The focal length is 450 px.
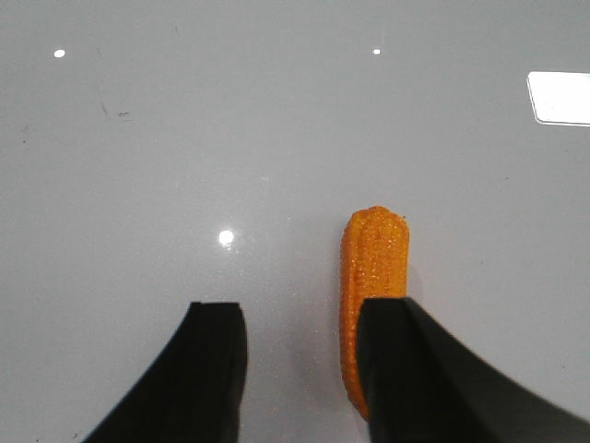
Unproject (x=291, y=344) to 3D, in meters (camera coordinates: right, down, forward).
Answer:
(0.000, 0.090, 0.306)

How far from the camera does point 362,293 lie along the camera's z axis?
0.934 feet

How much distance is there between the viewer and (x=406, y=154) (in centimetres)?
39.4

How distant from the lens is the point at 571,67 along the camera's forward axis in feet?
1.465

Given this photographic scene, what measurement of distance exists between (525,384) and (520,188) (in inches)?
6.12

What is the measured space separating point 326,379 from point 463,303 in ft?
0.358

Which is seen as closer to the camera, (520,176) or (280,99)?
(520,176)

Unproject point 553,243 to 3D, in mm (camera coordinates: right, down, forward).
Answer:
(195, 24, 341)

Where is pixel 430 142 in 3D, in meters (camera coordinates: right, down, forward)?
(0.121, -0.060, 0.400)

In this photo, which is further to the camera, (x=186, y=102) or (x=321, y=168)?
(x=186, y=102)

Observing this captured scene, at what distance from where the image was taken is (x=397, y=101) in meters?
0.430

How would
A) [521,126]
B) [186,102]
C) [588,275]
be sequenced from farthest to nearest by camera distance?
[186,102], [521,126], [588,275]

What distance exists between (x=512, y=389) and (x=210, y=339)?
58 millimetres

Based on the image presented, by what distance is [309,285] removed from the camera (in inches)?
12.94

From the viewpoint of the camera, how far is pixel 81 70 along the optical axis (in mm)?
470

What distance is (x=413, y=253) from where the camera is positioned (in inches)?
13.40

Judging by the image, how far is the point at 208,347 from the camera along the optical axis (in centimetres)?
9.4

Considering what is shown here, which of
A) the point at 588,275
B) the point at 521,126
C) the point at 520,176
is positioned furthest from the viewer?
the point at 521,126

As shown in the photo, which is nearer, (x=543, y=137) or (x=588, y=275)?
(x=588, y=275)

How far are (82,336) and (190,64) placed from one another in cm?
28.7

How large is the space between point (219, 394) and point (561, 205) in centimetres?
35.9

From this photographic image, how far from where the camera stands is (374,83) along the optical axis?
1.460ft

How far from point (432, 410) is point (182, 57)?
463mm
